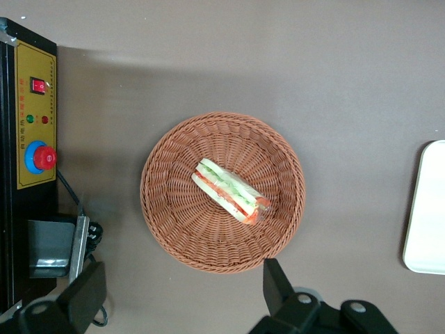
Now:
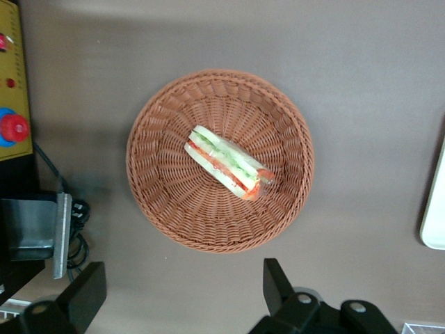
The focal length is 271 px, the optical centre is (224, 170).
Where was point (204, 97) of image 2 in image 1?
[209, 134]
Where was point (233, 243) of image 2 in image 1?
[233, 264]
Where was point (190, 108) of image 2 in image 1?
[198, 143]
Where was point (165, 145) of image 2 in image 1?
[174, 174]
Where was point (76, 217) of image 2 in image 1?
[90, 238]
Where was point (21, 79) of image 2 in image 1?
[52, 116]
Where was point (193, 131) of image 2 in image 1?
[200, 163]
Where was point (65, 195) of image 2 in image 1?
[84, 218]
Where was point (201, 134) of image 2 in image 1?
[207, 166]
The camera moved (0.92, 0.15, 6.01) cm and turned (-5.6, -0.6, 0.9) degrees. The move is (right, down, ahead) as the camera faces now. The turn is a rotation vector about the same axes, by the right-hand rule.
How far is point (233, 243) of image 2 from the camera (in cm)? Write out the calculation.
In image 1: (233, 264)
Lens distortion: small
Without the rotation = (233, 264) rotated by (5.6, 0.6, -0.9) degrees = (237, 235)
Parallax in y = 235 - 243 = -8 px, too small to triangulate
Depth ≈ 45.6 cm
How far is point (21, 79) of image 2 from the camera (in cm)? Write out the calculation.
In image 1: (52, 116)
Lens distortion: small
Without the rotation = (52, 116) rotated by (5.6, 0.6, -0.9) degrees = (51, 91)
Parallax in x = 51 - 21 = 30 px
Pixels from centre = 51 - 224 = -173 px
Depth = (focal length · move right - pixels from centre · move ahead) / parallax = (271 · 0.92 - (-173) · 6.01) / 30 = (249.32 - (-1039.73)) / 30 = 1289.05 / 30 = 43.0 cm
